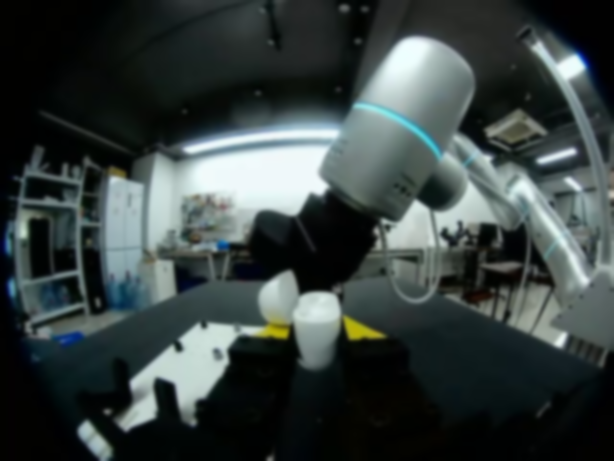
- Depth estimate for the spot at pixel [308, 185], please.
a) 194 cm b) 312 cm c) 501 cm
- b
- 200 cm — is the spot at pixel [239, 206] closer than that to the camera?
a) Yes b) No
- b
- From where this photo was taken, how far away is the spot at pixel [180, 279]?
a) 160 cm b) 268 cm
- b
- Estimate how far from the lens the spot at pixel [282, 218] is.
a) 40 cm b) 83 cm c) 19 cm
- c
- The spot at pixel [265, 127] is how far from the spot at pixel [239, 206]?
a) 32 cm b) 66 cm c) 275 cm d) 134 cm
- d
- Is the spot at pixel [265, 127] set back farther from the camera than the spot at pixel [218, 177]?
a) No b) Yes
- a
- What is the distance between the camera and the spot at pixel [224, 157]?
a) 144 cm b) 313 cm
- b
